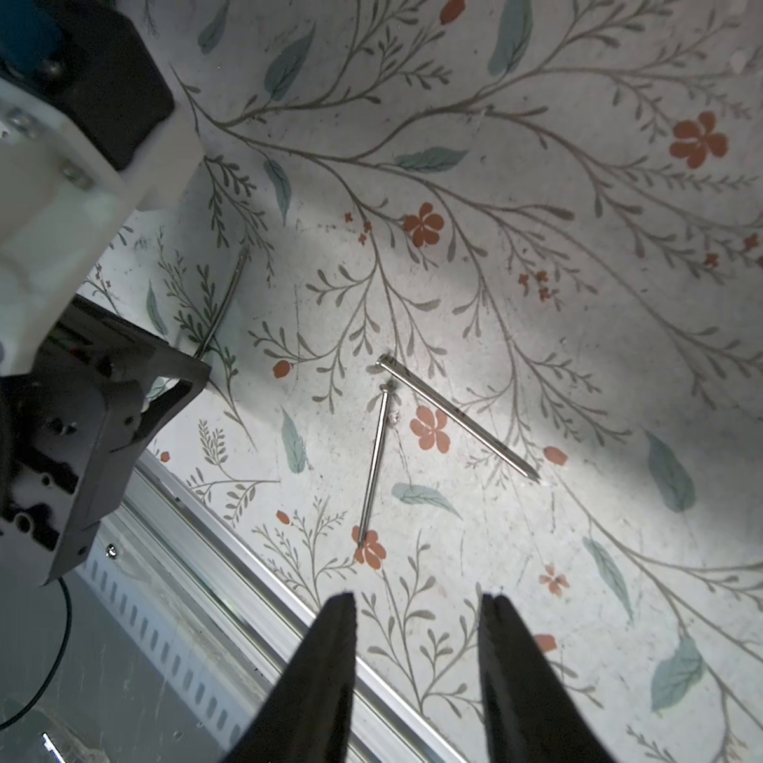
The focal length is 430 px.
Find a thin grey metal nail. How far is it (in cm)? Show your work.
Location: (386, 361)
Opposite edges: (380, 357), (539, 478)
Apparent span = √((539 - 380)² + (478 - 357)²) = 200 px
True span ≈ 7.6 cm
Depth = focal length × true span / apparent span = 430 × 7.6 / 200 = 16.3 cm
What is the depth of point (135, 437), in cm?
13.8
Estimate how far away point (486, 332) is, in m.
0.16
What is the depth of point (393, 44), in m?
0.16
